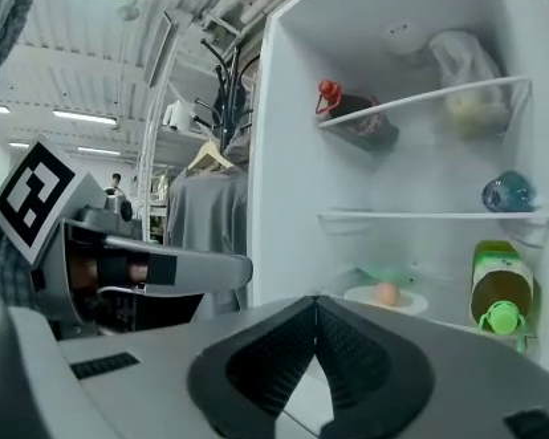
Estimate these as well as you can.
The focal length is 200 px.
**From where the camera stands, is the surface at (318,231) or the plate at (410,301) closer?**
plate at (410,301)

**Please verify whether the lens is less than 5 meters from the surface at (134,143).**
Yes

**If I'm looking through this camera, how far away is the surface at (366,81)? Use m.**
0.467

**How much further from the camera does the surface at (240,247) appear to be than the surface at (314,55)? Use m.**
0.205

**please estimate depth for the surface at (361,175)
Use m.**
0.537

